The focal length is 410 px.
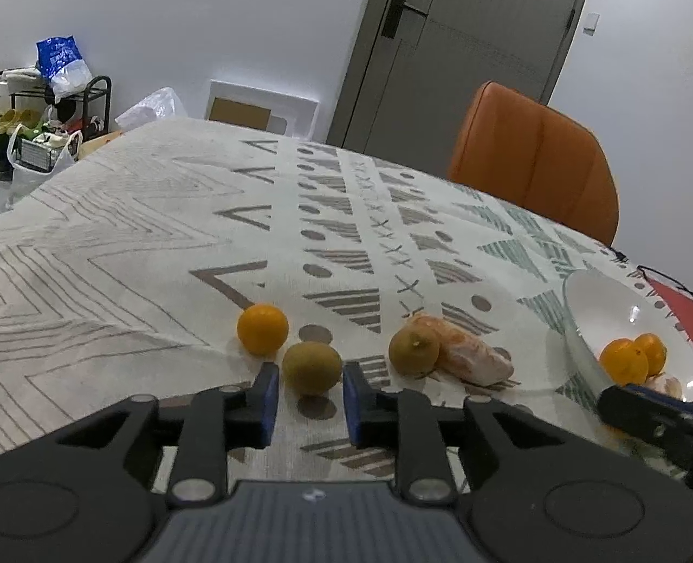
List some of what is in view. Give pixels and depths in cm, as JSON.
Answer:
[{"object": "small orange", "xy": [263, 328], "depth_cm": 18.8}, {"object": "desk", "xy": [100, 261], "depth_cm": 20.1}, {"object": "peeled pomelo segment", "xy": [474, 356], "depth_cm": 21.9}, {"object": "greenish-yellow fruit", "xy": [312, 367], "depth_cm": 17.0}, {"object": "orange chair", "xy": [533, 159], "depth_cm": 76.8}, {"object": "yellow-green citrus", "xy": [414, 351], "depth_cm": 20.5}]

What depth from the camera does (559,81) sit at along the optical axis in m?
1.46

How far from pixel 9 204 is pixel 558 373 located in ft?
6.03

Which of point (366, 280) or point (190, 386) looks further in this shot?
point (366, 280)

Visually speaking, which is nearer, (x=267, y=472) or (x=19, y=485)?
(x=19, y=485)

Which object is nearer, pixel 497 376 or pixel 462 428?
pixel 462 428

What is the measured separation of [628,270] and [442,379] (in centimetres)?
44.5

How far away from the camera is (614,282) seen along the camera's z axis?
1.085ft

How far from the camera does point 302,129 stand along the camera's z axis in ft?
5.21

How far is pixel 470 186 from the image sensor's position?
2.229 feet

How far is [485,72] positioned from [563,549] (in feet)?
5.89

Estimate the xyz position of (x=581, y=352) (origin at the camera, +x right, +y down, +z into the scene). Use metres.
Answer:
(0.157, 0.047, 0.232)

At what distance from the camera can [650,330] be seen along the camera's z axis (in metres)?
0.32

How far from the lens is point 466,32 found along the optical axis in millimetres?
1377

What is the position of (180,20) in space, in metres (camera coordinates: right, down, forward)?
(-0.655, -1.069, 1.287)

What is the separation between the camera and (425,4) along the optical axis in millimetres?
1310

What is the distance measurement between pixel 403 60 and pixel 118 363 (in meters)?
1.63

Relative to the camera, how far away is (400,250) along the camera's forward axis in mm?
309
